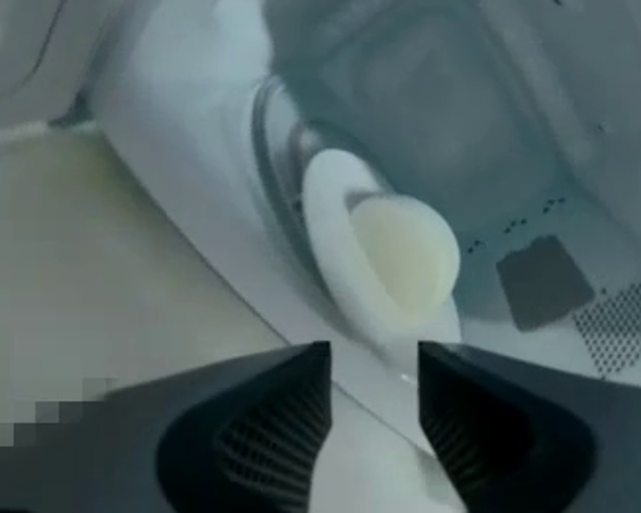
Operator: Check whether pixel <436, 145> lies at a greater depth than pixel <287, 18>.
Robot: Yes.
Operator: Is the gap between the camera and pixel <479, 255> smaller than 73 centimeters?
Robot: Yes.
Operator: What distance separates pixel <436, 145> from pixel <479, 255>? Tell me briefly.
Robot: About 13.6 centimeters, straight-line.
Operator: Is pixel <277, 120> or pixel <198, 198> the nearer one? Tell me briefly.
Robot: Pixel <198, 198>, I think.
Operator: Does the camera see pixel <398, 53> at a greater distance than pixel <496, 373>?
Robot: Yes.
